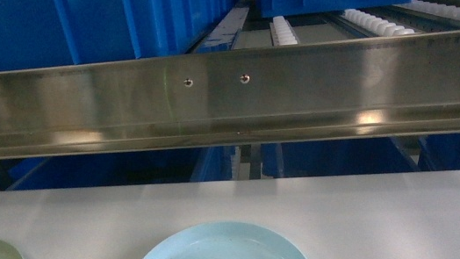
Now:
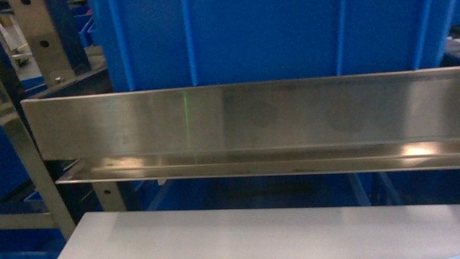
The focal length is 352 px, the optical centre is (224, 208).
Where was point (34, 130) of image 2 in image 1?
out of view
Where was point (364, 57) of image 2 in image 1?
[92, 47]
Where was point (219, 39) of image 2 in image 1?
out of view
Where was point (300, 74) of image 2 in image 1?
[45, 62]
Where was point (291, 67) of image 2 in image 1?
[35, 56]
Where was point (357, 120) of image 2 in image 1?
[104, 104]
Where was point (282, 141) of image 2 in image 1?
[49, 124]
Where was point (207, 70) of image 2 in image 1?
out of view
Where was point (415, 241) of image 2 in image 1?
[190, 213]
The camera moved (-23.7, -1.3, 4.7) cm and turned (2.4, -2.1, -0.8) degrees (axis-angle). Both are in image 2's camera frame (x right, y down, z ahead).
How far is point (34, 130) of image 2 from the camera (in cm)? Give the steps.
In image 1: out of view, so can't triangulate
Depth by eye ~ 37.8 cm
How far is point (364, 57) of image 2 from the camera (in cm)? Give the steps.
In image 1: (92, 47)
Lens distortion: small
With the camera's turn undone = (92, 47) rotated by (-2.4, 2.1, 0.8) degrees = (111, 65)
Disparity in x = 111 - 364 = -253 px
Pixels from centre = 111 - 224 = -113 px
Depth = (focal length * move right - pixels from centre * move ahead) / disparity = (352 * (-23.7) - (-113) * 4.7) / (-253) = (-8342.4 - (-531.1)) / (-253) = -7811.3 / (-253) = 30.9 cm
